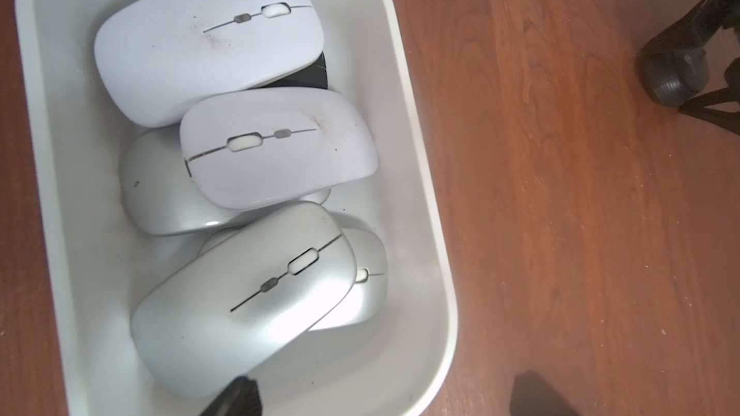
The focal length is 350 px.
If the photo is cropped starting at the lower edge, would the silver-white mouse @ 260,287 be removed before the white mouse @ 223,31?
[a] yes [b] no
a

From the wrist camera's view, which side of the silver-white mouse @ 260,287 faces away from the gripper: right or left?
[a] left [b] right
a

